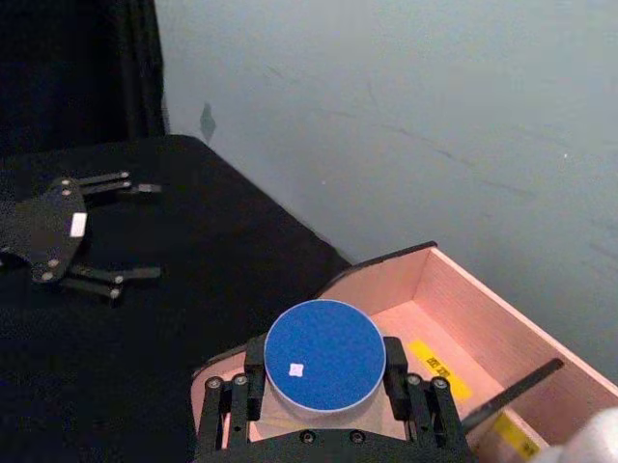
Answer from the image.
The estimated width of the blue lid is 0.045 m.
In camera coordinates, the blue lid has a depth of 0.144 m.
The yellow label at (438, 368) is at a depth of 0.258 m.
